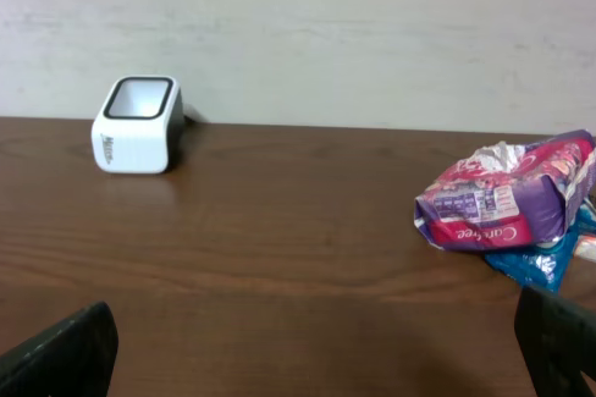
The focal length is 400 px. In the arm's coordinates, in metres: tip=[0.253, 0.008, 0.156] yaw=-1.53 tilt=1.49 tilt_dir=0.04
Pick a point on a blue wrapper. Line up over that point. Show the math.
Blue wrapper: at (533, 264)
Spot straight below the gripper: below the image
Error right in the image ≈ 0.192 m
Error up in the image ≈ 0.189 m
Image right, in the arm's axes = (cos(yaw), sin(yaw)) = (cos(-1.53), sin(-1.53)) = (0.041, -0.999)
Image up, in the arm's axes = (-sin(yaw), cos(yaw)) = (0.999, 0.041)
Move = error right * image right + error up * image up = 0.192 * (0.041, -0.999) + 0.189 * (0.999, 0.041) = (0.197, -0.184) m
New position = tip + move = (0.253, 0.008) + (0.197, -0.184) = (0.450, -0.176) m
Length of the move = sqrt(0.197^2 + (-0.184)^2) = 0.270 m
Lined up to begin with (within 0.02 m)? 0.270 >= 0.02, so no
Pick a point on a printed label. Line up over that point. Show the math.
Printed label: at (481, 205)
Spot straight below the gripper: below the image
Error right in the image ≈ 0.148 m
Error up in the image ≈ 0.212 m
Image right, in the arm's axes = (cos(yaw), sin(yaw)) = (cos(-1.53), sin(-1.53)) = (0.041, -0.999)
Image up, in the arm's axes = (-sin(yaw), cos(yaw)) = (0.999, 0.041)
Move = error right * image right + error up * image up = 0.148 * (0.041, -0.999) + 0.212 * (0.999, 0.041) = (0.218, -0.139) m
New position = tip + move = (0.253, 0.008) + (0.218, -0.139) = (0.471, -0.131) m
Length of the move = sqrt(0.218^2 + (-0.139)^2) = 0.259 m
Lined up to begin with (within 0.02 m)? 0.259 >= 0.02, so no
